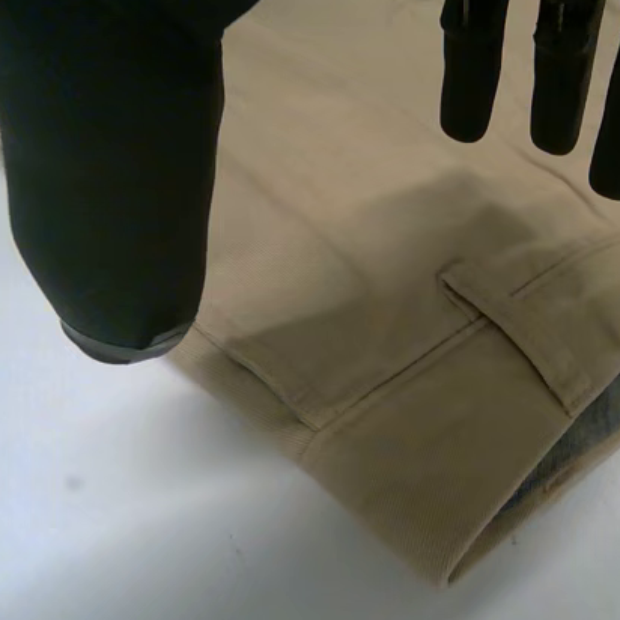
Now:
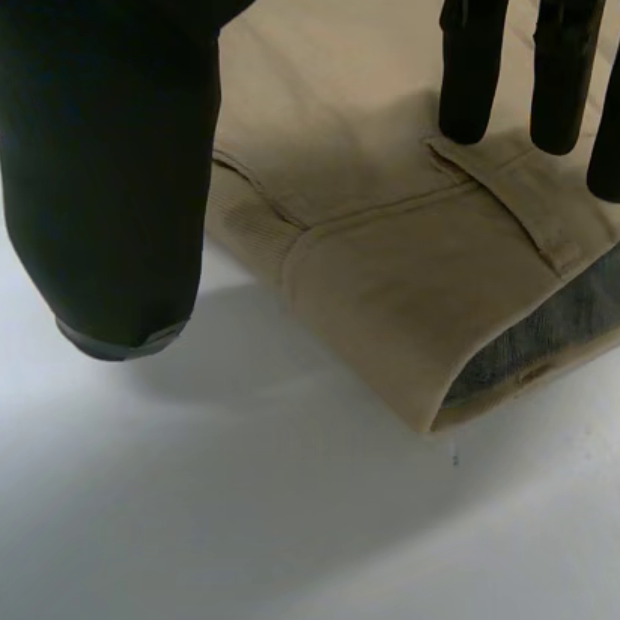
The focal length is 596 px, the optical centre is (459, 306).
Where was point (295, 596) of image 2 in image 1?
out of view
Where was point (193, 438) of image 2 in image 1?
[291, 558]
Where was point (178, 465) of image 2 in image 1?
[284, 585]
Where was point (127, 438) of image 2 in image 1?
[237, 568]
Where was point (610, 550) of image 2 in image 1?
out of view
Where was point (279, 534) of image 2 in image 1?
out of view
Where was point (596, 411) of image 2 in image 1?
out of view
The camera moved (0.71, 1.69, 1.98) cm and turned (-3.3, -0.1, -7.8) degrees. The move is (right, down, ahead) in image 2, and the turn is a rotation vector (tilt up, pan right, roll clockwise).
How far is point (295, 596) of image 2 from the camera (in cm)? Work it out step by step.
Match in image 1: out of view, so can't triangulate
Depth ≈ 10.2 cm
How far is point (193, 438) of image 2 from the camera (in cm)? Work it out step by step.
Match in image 1: (291, 558)
Lens distortion: small
With the camera's turn undone = (291, 558) rotated by (3.3, 0.1, 7.8) degrees = (266, 494)
Disparity in x = 266 - 193 = 73 px
Pixels from centre = 266 - 459 = -193 px
Depth = (focal length × move right - pixels from centre × move ahead) / disparity = (596 × 0.71 - (-193) × 1.98) / 73 = (423.16 - (-382.14)) / 73 = 805.3 / 73 = 11.0 cm
